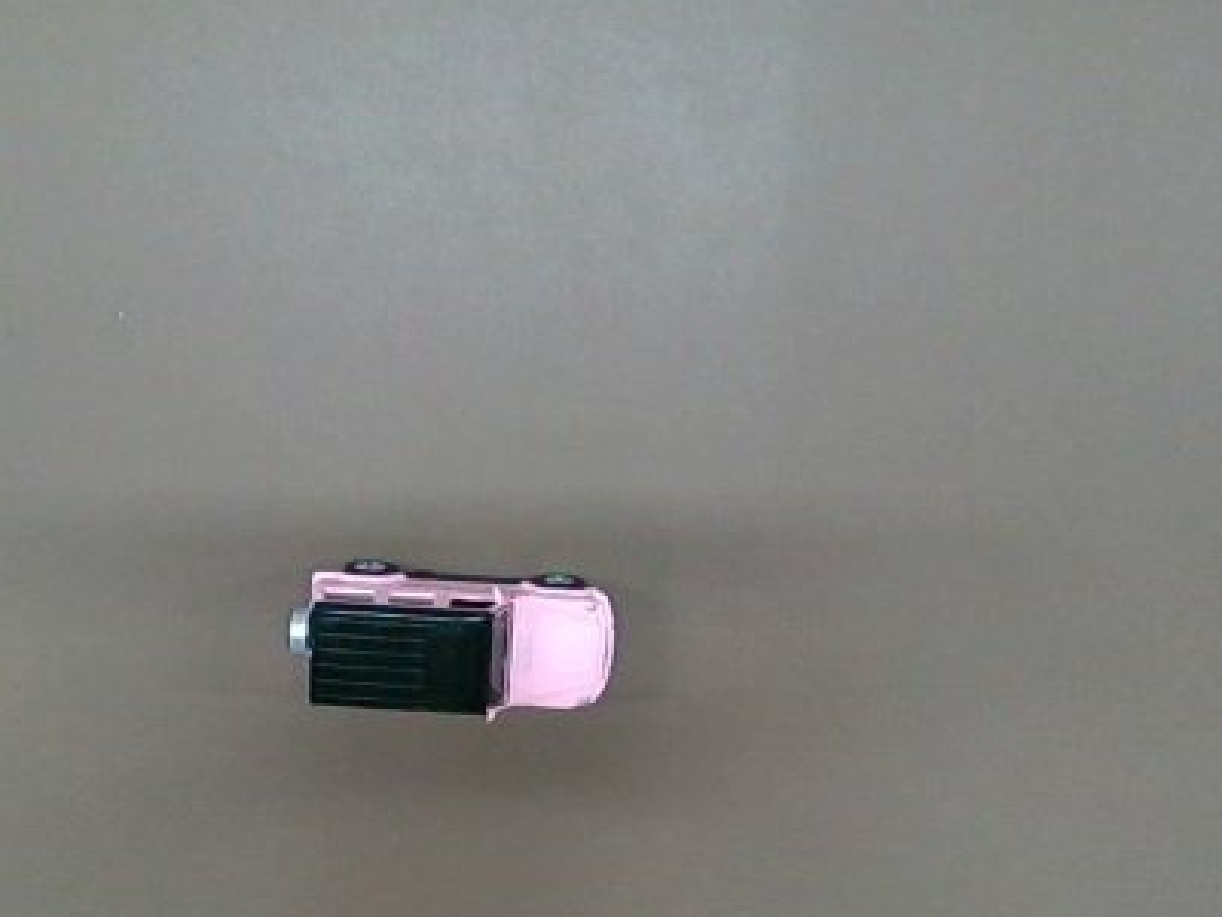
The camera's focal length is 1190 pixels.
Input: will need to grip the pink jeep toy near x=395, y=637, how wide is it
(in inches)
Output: 2.1 inches
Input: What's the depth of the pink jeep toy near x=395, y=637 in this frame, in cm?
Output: 45.4 centimeters
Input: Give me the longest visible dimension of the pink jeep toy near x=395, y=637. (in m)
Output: 0.129 meters
